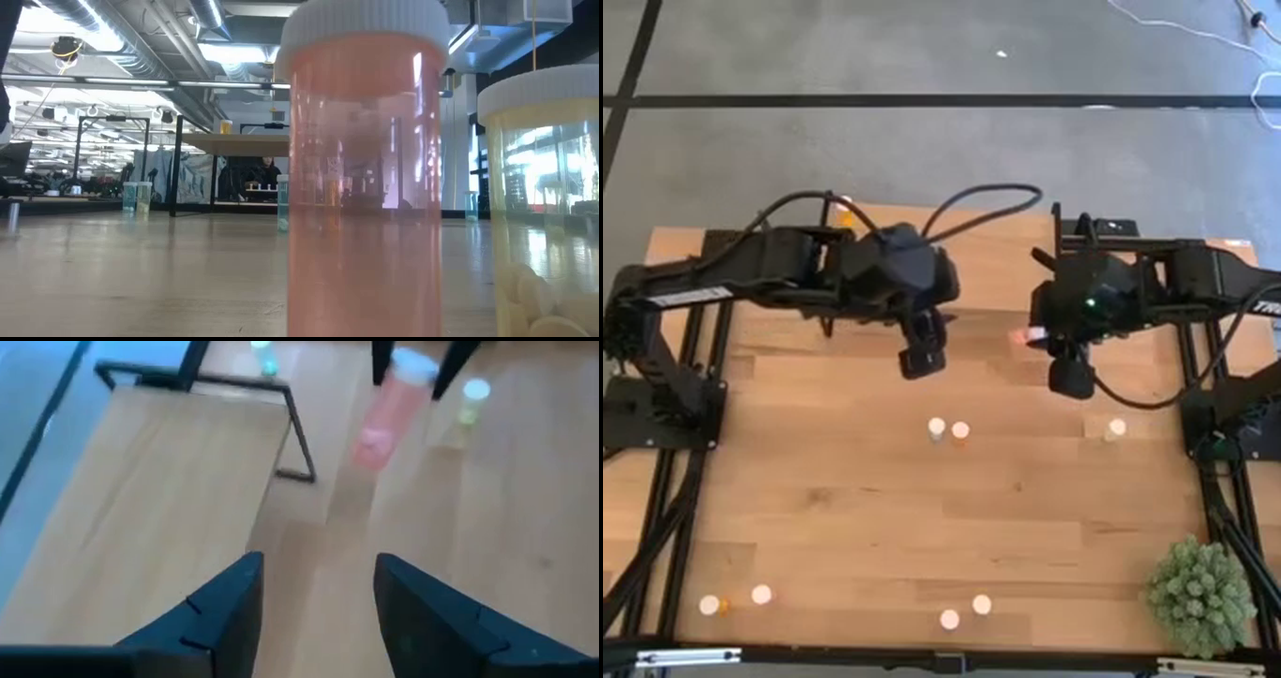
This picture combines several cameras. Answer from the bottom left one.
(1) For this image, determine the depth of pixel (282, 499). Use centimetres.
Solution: Roughly 50.4 cm from the viewpoint.
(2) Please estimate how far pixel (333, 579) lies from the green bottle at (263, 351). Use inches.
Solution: I'd say 12.5 in.
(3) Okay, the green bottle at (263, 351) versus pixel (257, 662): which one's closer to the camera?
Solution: Pixel (257, 662) is closer to the camera.
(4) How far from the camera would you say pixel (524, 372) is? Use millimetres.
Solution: Roughly 513 mm from the viewpoint.
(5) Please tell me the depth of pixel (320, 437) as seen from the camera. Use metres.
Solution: Approximately 0.529 m.
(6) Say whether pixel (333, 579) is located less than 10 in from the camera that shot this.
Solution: no
